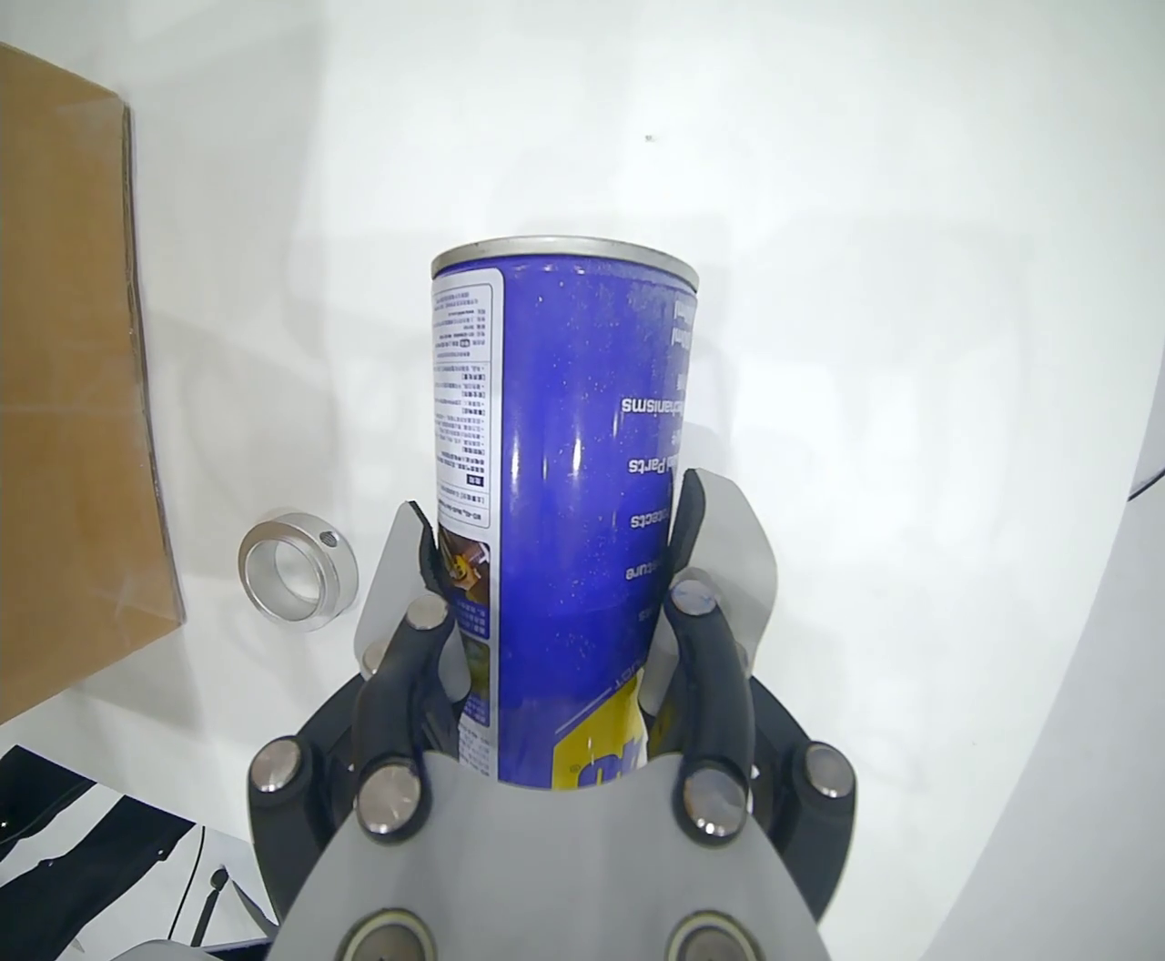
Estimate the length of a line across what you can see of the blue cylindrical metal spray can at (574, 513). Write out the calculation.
Real size ~ 4.9 cm
Edge pixels: (437, 507), (670, 518)
Size in pixels = sqrt((670 - 437)**2 + (518 - 507)**2) = 233 px
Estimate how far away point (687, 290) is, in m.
0.08
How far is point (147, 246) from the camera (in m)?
0.17
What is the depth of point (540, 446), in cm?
8.0
